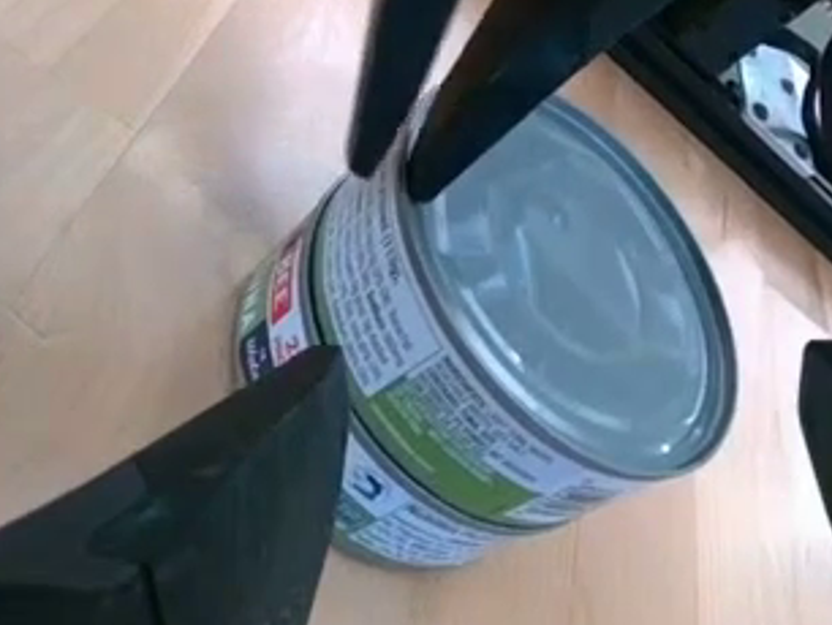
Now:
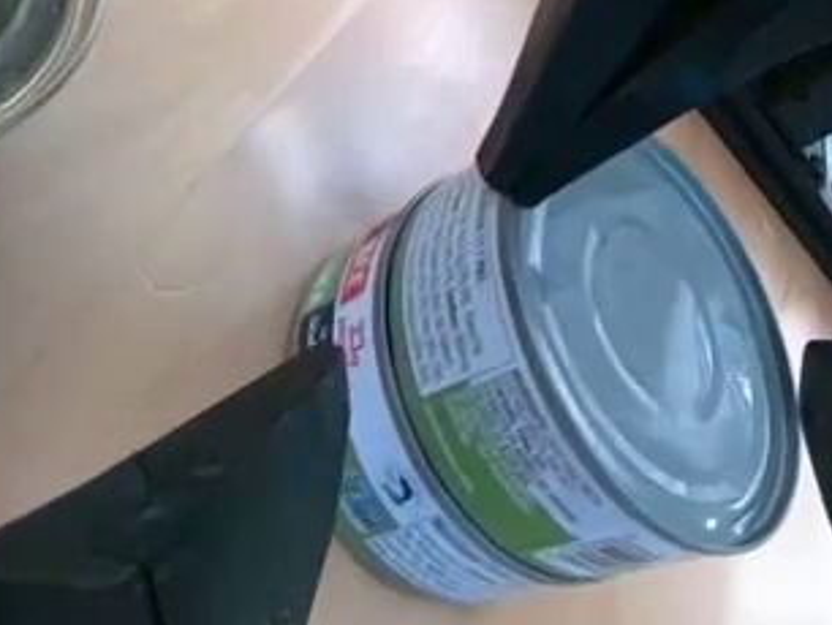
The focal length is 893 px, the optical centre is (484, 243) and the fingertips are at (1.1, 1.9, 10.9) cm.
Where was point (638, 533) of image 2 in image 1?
[593, 478]
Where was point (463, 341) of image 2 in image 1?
[392, 339]
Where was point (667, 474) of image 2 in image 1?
[611, 415]
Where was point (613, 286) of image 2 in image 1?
[531, 255]
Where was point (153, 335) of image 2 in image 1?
[45, 385]
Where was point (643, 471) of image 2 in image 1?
[587, 419]
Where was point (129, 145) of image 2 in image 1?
out of view
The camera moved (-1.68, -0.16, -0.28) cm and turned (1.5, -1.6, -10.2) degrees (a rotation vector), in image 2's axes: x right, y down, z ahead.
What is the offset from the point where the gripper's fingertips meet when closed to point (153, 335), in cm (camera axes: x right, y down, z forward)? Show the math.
In image 1: (45, 385)
Lens distortion: small
Without the rotation = (45, 385) rotated by (-1.5, 1.6, 10.2) degrees = (54, 330)
Disparity in x = 54 - 153 = -99 px
Pixels from centre = 54 - 484 = -430 px
Depth = (focal length × move right - pixels from centre × move ahead) / disparity = (893 × (-1.68) - (-430) × (-0.28)) / (-99) = (-1500.24 - 120.4) / (-99) = -1620.64 / (-99) = 16.4 cm
Right of the camera = (x - centre x) × depth / focal length = (153 - 484) × 16.4 / 893 = -6.1 cm
Down from the camera = (y - centre y) × depth / focal length = (335 - 243) × 16.4 / 893 = 1.7 cm
From the fingertips = (right, down, depth) - fingertips = (-6.1, 1.7, 16.4) - (1.1, 1.9, 10.9) = (-7.2, -0.2, 5.5) cm
Is that point where the fingertips would close? no
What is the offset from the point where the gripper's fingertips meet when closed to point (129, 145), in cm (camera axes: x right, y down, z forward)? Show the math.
In image 1: out of view, so can't triangulate
Estimated depth ≈ 17.2 cm
Right of the camera = (x - centre x) × depth / focal length = (129 - 484) × 17.2 / 893 = -6.8 cm
Down from the camera = (y - centre y) × depth / focal length = (145 - 243) × 17.2 / 893 = -1.9 cm
From the fingertips = (right, down, depth) - fingertips = (-6.8, -1.9, 17.2) - (1.1, 1.9, 10.9) = (-7.9, -3.8, 6.3) cm
Is that point where the fingertips would close? no
